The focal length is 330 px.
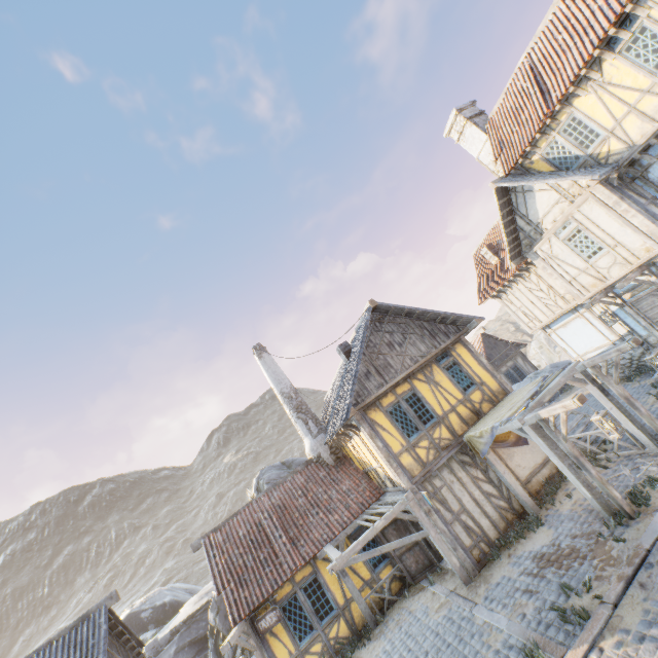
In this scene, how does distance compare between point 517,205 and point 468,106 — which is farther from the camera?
point 468,106

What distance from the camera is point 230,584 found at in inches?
459

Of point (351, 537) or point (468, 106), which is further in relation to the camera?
point (468, 106)

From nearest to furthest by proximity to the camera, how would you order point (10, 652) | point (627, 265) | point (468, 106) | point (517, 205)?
point (627, 265) < point (517, 205) < point (468, 106) < point (10, 652)

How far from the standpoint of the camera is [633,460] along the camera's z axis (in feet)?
31.6

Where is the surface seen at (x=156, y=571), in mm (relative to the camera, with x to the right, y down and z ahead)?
(-29525, 41511, 56406)

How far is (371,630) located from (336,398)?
8.14 meters

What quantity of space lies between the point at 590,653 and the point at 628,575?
172 cm

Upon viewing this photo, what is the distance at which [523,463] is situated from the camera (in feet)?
38.2

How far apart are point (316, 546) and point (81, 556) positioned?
9378cm

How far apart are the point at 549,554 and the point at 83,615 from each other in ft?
49.2

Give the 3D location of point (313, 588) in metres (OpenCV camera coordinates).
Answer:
(-0.56, 9.17, 11.62)

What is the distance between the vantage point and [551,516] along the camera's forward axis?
9.92m

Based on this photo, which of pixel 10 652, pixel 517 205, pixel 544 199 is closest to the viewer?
pixel 544 199

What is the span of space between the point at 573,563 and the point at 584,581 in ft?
2.25

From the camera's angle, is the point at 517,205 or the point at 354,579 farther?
the point at 517,205

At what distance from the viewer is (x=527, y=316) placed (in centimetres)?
1806

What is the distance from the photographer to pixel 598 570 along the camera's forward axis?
7.09 m

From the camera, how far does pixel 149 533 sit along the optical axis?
74.0 metres

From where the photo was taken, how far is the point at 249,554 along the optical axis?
12438 mm

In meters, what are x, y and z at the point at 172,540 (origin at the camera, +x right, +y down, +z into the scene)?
(-30.83, 41.54, 64.69)

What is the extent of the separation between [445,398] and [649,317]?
8.17m

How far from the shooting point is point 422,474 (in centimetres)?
1091
